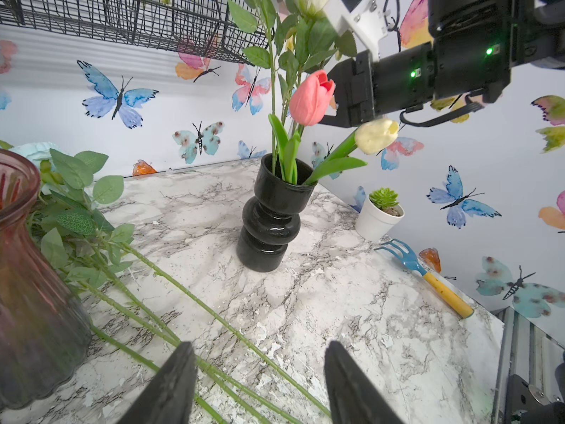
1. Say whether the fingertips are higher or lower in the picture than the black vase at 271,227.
lower
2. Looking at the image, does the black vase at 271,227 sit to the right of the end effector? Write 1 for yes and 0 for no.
1
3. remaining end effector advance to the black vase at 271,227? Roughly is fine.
11 inches
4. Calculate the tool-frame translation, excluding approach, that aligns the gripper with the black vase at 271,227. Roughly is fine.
1 inch to the right and 4 inches down
